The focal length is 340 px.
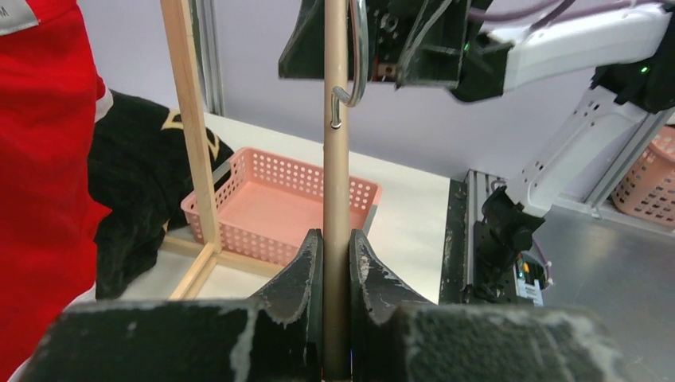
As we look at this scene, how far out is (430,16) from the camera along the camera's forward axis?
226 millimetres

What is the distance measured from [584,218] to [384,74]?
74.3 centimetres

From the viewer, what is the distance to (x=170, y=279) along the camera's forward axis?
0.529 m

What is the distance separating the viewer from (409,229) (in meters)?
0.693

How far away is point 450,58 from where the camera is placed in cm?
25.9

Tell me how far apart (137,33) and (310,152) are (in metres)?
0.450

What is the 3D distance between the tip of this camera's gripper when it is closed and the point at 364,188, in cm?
51.4

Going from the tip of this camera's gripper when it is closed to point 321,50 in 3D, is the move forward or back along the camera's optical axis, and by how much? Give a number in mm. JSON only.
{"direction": "forward", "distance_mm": 116}

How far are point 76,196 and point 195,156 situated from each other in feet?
0.662

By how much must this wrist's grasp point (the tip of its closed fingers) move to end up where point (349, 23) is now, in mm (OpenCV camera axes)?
(5, -95, 6)

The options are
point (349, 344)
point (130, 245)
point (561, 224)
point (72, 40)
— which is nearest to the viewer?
point (349, 344)

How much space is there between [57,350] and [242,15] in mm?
946

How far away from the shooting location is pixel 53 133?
20.5cm

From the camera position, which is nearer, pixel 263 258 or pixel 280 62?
pixel 280 62

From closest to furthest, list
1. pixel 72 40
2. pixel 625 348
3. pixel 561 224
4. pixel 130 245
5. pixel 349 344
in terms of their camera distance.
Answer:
pixel 349 344, pixel 72 40, pixel 130 245, pixel 625 348, pixel 561 224

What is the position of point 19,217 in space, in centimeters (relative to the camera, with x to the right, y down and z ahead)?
(-18.2, 1.4, 19.1)

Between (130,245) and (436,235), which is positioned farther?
(436,235)

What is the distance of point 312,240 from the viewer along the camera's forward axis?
12.9cm

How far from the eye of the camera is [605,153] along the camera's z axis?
76.7cm

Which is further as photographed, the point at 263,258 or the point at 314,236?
the point at 263,258

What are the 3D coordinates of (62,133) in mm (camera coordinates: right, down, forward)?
(-177, -37, 215)

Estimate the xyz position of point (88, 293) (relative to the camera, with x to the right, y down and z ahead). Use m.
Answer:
(-0.191, 0.076, 0.256)

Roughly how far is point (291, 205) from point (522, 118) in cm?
56.1

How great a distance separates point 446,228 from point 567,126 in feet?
1.007

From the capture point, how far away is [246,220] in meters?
0.648

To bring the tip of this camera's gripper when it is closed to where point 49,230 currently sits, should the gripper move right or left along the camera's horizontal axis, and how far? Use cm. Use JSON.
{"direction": "left", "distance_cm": 18.3}

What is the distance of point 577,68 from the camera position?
15.20 inches
